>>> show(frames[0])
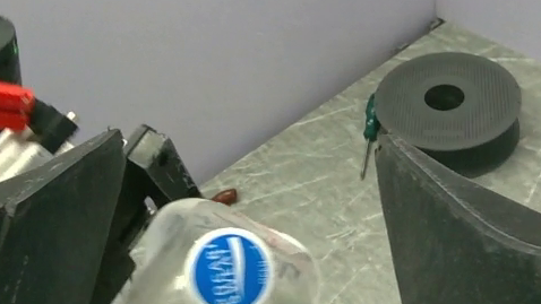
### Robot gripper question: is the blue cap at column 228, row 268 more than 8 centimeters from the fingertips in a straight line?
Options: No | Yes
No

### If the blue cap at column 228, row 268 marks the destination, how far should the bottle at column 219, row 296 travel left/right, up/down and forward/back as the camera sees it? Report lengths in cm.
0.3 centimeters right, 1.0 centimeters up and 0.2 centimeters back.

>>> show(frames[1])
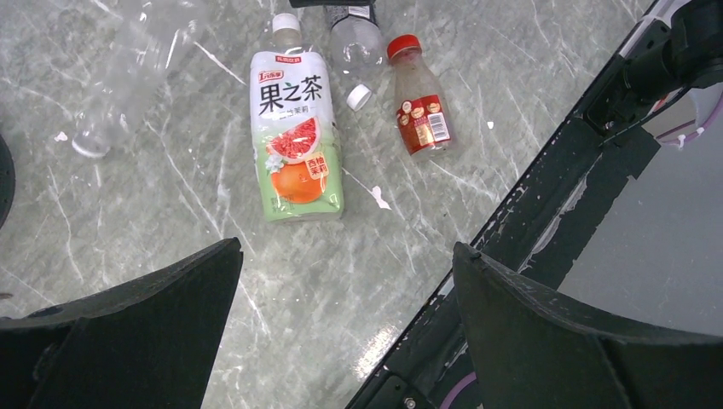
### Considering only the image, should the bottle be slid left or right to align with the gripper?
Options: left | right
right

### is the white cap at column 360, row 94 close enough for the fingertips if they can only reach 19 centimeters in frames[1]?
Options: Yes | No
No

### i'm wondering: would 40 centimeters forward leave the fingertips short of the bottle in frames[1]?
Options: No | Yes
No

